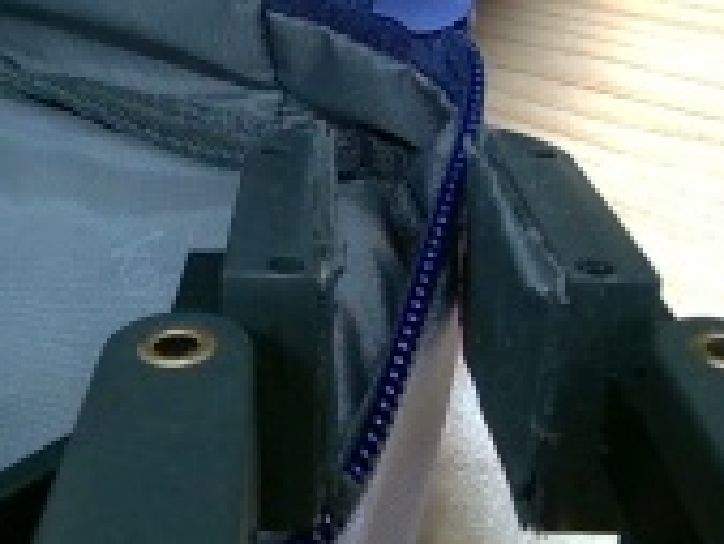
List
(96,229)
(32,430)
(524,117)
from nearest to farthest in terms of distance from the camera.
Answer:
(32,430) < (96,229) < (524,117)

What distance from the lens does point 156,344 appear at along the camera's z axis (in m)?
0.073

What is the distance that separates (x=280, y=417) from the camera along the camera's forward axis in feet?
0.261

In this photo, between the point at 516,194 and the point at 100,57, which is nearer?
the point at 516,194

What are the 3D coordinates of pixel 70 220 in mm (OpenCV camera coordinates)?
(-44, -8, 138)

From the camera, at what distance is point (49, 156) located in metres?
0.148

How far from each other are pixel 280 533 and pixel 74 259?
0.066 metres

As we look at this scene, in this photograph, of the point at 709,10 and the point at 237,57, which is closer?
the point at 237,57

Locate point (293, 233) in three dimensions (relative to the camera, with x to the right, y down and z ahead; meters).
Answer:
(-0.006, -0.004, 0.083)

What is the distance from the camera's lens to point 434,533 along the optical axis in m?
0.127

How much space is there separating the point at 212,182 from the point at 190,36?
0.074ft

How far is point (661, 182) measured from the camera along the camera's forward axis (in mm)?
153

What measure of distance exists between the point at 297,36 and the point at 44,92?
0.173ft

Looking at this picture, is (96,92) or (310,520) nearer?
(310,520)

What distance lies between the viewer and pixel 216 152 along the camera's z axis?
14.4 centimetres

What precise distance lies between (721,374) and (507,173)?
30 mm

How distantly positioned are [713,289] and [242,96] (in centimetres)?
7.7

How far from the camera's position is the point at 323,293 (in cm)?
7.8

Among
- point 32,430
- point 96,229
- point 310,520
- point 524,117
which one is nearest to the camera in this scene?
point 310,520

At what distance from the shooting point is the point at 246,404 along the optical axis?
0.066 m

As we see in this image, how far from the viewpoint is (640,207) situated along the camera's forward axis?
151 millimetres

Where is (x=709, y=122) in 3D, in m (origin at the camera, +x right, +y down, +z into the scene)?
(0.059, -0.026, 0.159)

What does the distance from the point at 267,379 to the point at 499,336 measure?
23mm
